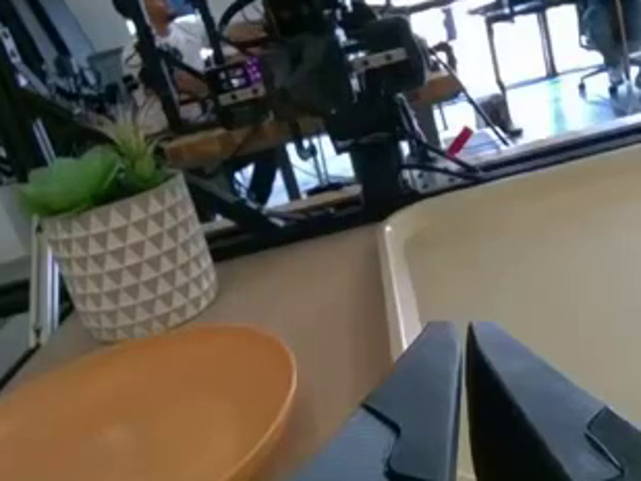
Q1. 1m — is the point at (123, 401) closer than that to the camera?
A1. yes

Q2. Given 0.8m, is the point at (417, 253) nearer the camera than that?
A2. yes

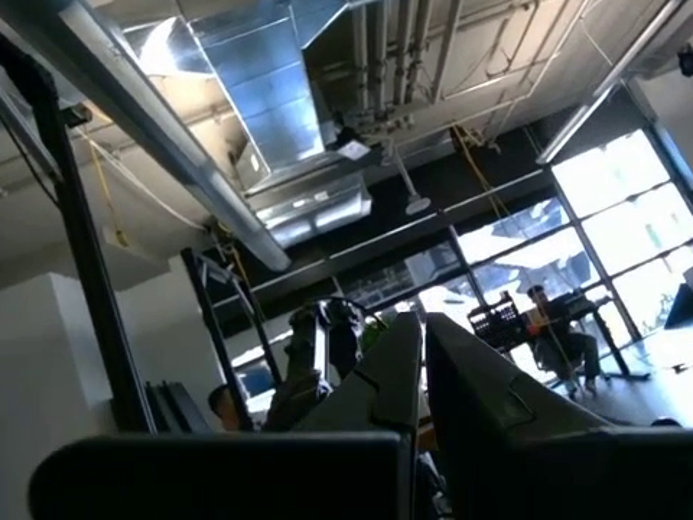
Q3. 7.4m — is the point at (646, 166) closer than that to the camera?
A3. yes

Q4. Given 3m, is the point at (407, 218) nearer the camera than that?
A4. no

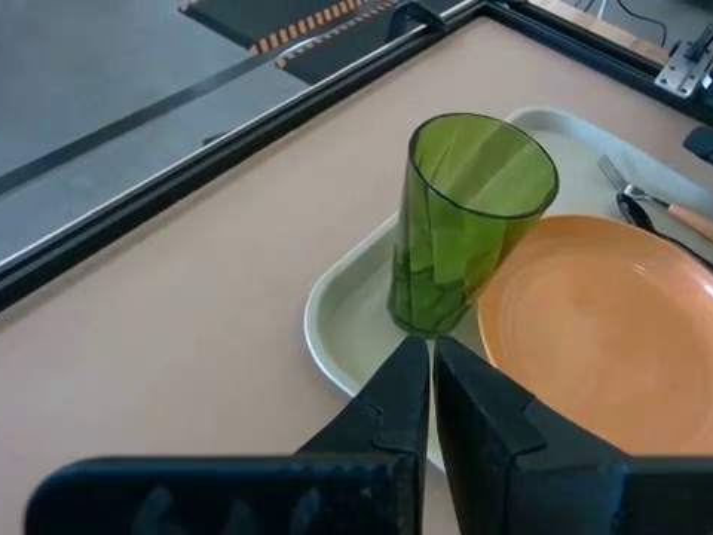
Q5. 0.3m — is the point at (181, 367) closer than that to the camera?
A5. no

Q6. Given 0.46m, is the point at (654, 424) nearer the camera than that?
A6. yes

